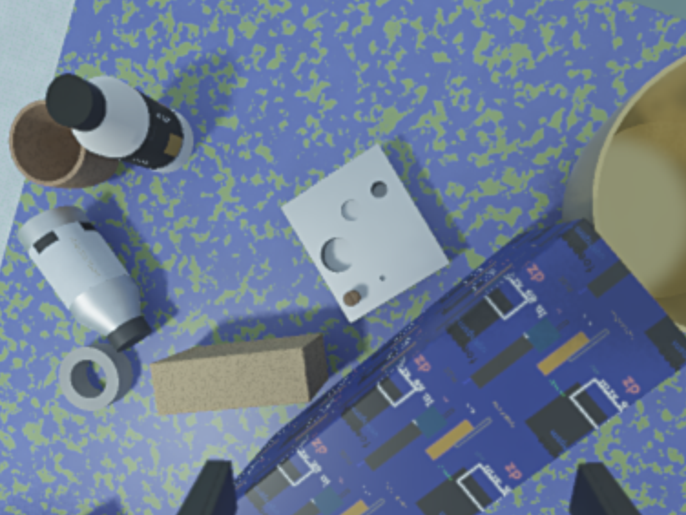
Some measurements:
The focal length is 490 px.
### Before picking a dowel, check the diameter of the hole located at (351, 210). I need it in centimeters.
1.5 cm.

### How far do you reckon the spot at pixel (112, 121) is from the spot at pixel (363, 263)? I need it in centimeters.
18.1 cm.

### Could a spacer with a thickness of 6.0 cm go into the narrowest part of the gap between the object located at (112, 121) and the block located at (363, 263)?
Yes.

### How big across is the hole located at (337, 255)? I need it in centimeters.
2.5 cm.

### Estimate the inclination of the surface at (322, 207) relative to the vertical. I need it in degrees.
90°.

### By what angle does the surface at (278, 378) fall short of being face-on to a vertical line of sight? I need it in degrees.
0°.

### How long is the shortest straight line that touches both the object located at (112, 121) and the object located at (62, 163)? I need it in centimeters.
0.5 cm.

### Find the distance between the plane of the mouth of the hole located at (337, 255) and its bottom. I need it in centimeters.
1.4 cm.

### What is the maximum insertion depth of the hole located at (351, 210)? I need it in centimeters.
0.6 cm.

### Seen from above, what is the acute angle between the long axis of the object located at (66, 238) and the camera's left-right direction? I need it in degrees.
54°.

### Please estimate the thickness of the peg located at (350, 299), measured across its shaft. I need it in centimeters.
1.1 cm.

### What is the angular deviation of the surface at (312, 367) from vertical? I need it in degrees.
1°.

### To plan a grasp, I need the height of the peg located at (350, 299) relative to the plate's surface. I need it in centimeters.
1.2 cm.

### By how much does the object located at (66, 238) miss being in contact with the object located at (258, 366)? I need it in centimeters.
2.8 cm.

